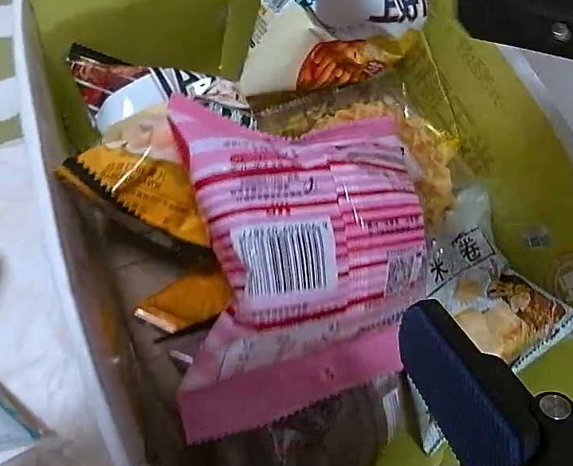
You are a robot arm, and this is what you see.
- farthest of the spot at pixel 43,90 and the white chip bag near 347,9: The white chip bag near 347,9.
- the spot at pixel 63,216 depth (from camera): 16.2 centimeters.
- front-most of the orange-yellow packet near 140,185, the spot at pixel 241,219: The spot at pixel 241,219.
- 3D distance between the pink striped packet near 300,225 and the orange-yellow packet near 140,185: 6.7 centimeters.
